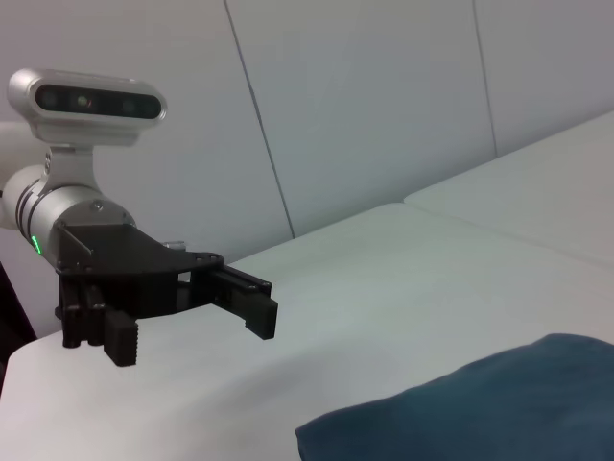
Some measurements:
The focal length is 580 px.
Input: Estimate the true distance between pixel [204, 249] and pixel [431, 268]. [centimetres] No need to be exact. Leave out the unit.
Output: 38
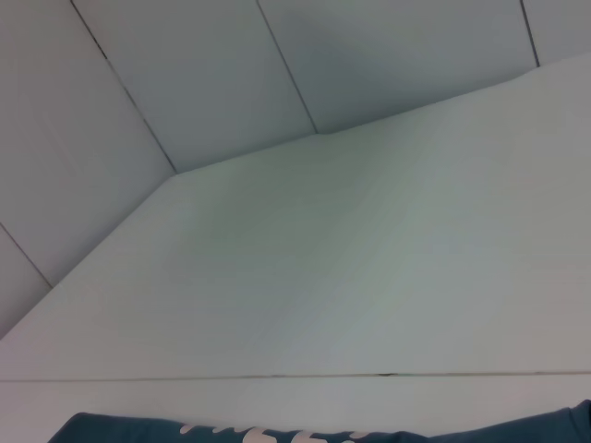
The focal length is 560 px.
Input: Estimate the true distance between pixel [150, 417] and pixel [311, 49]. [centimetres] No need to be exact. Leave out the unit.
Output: 64
